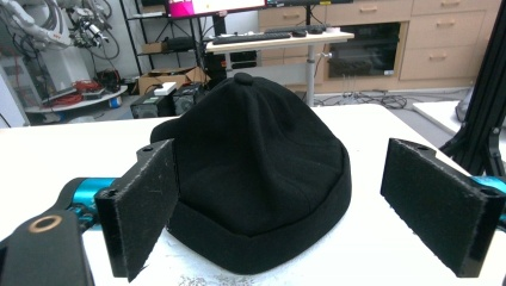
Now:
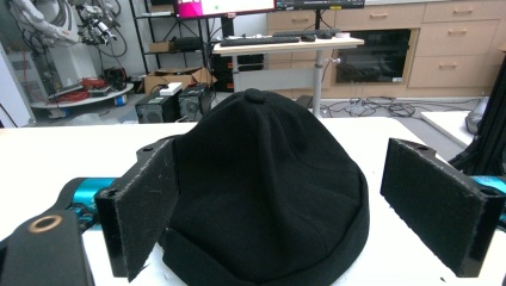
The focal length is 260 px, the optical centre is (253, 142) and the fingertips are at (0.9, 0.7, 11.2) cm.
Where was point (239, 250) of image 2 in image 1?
[233, 210]
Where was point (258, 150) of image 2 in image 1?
[248, 126]
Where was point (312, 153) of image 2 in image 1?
[298, 131]
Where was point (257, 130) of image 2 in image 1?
[246, 108]
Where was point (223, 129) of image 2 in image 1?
[216, 109]
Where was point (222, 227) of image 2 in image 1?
[218, 192]
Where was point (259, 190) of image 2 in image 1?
[250, 160]
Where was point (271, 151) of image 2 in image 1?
[260, 125]
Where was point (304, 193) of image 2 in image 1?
[291, 163]
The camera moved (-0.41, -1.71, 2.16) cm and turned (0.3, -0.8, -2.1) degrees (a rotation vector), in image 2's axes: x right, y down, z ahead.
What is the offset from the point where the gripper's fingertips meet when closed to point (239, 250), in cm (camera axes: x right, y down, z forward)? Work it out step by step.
Match in image 1: (233, 210)
Lens distortion: small
With the camera's turn undone = (233, 210) rotated by (-0.3, 0.8, 2.1) degrees = (234, 211)
Disparity in y = 211 - 250 = -39 px
Pixels from centre = 211 - 142 = 69 px
Depth = (focal length * move down - pixels from centre * move ahead) / disparity = (260 * (-1.71) - 69 * 2.16) / (-39) = (-444.6 - 149.04) / (-39) = -593.64 / (-39) = 15.2 cm
Right of the camera = (x - centre x) * depth / focal length = (239 - 253) * 15.2 / 260 = -0.8 cm
Down from the camera = (y - centre y) * depth / focal length = (250 - 142) * 15.2 / 260 = 6.3 cm
Offset = (right, down, depth) - fingertips = (-0.8, 6.3, 15.2) - (0.9, 0.7, 11.2) = (-1.7, 5.6, 4.0) cm
Between the fingers? no
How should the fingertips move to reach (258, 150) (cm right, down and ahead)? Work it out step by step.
Match in image 1: (248, 126)
Lens distortion: small
With the camera's turn undone = (248, 126) rotated by (-0.3, 0.8, 2.1) degrees = (252, 127)
Disparity in y = 127 - 150 = -23 px
Pixels from centre = 127 - 142 = -15 px
Depth = (focal length * move down - pixels from centre * move ahead) / disparity = (260 * (-1.71) - (-15) * 2.16) / (-23) = (-444.6 - (-32.4)) / (-23) = -412.2 / (-23) = 17.9 cm
Right of the camera = (x - centre x) * depth / focal length = (258 - 253) * 17.9 / 260 = 0.3 cm
Down from the camera = (y - centre y) * depth / focal length = (150 - 142) * 17.9 / 260 = 0.6 cm
Offset = (right, down, depth) - fingertips = (0.3, 0.6, 17.9) - (0.9, 0.7, 11.2) = (-0.6, -0.1, 6.7) cm
Between the fingers? no
